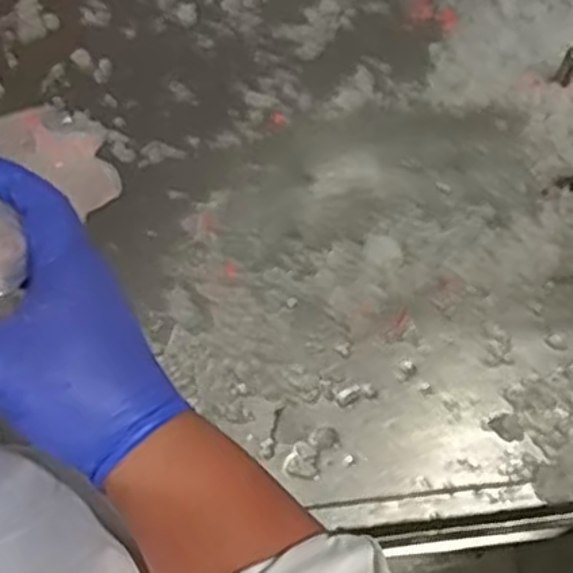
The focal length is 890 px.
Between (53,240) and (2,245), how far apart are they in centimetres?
2.3

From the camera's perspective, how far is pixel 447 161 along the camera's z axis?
0.843 metres

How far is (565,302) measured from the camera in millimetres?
800

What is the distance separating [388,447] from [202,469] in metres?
0.401

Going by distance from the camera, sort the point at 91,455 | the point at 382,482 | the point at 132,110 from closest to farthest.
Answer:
the point at 91,455 < the point at 382,482 < the point at 132,110

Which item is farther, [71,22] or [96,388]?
[71,22]

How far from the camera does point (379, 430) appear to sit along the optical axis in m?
0.749

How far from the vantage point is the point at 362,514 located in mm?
716

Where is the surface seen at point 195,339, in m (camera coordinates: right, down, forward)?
(-0.078, 0.046, 0.762)

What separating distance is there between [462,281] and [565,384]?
12.5 cm

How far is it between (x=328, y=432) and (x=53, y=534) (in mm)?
400

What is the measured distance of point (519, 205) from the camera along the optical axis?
0.832 meters

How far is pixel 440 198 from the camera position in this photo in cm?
82.4

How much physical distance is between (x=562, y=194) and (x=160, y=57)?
40.2 cm

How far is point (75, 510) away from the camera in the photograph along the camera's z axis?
394 mm

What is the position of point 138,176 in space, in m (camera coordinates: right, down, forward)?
(-0.134, -0.099, 0.807)

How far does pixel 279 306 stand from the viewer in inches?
30.54

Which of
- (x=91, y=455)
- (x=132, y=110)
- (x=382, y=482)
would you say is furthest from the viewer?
(x=132, y=110)

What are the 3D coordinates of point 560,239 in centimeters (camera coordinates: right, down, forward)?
(25.1, -4.3, 82.2)

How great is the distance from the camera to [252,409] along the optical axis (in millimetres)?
744

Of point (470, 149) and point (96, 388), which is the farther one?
point (470, 149)

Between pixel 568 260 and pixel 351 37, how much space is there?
29.9 centimetres
